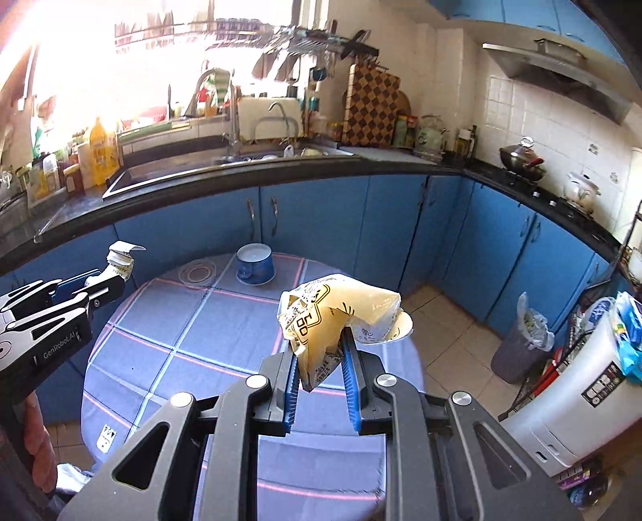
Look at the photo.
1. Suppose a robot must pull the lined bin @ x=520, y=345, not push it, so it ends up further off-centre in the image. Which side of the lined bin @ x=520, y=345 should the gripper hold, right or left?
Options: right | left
right
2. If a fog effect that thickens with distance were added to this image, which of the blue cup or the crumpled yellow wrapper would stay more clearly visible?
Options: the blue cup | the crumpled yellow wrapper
the crumpled yellow wrapper
